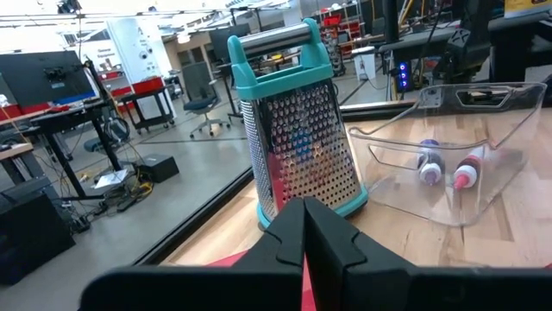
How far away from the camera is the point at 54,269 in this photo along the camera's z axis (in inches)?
77.27

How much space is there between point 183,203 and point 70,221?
38.37 inches

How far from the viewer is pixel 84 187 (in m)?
3.053

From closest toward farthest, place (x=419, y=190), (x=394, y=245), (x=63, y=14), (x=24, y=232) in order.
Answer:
(x=394, y=245) < (x=419, y=190) < (x=24, y=232) < (x=63, y=14)

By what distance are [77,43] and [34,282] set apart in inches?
148.21

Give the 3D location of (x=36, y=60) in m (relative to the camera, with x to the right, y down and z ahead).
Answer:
(-1.973, -0.792, 2.256)

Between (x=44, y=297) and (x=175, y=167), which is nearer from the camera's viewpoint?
(x=44, y=297)

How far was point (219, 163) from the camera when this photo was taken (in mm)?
3069

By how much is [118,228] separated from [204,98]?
252.4 cm

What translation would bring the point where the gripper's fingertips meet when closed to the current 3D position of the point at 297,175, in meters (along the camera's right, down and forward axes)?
(0.013, 0.002, 0.227)

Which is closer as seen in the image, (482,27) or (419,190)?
(419,190)

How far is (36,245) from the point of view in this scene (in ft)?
6.729

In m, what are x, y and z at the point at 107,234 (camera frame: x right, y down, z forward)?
(-1.386, 0.620, 2.245)

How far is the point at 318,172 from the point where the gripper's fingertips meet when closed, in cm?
23.8

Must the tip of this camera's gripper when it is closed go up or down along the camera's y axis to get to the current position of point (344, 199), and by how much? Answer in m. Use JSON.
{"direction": "down", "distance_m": 0.036}

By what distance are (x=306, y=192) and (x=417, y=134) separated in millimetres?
360

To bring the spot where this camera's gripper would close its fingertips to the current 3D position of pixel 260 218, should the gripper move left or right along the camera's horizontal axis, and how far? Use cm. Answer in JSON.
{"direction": "left", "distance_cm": 3.5}

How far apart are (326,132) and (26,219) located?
2.567 meters

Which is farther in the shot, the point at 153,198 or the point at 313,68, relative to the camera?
the point at 153,198

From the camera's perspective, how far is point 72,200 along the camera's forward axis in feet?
9.179

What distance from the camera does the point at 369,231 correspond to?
0.340 m

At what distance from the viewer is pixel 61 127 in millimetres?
2495

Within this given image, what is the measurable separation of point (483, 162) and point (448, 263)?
0.196 metres

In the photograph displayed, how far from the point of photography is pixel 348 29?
4.916 m

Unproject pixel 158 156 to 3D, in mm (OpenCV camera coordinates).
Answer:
(-1348, -13, 3129)

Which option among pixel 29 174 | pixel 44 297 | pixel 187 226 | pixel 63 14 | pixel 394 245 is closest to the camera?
pixel 394 245

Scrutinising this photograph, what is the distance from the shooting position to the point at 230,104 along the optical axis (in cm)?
501.9
